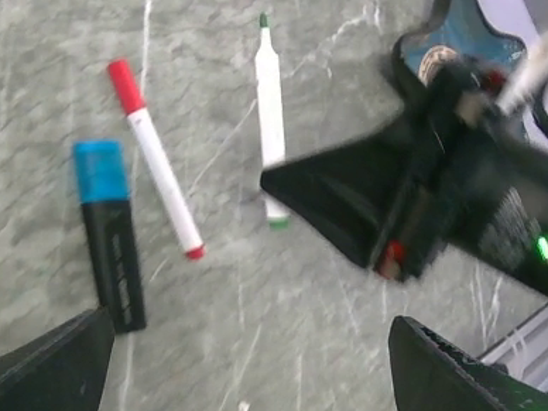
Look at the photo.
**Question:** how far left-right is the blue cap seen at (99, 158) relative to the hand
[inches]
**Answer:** 3.5 in to the left.

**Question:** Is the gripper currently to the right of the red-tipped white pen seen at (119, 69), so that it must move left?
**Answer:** Yep.

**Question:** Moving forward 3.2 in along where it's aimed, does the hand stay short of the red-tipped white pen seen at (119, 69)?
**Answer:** Yep.

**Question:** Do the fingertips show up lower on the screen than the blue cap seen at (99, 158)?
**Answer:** Yep.

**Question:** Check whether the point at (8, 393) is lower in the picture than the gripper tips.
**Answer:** Yep.

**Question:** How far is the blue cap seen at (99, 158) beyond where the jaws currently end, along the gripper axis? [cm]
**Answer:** ~14.6 cm.

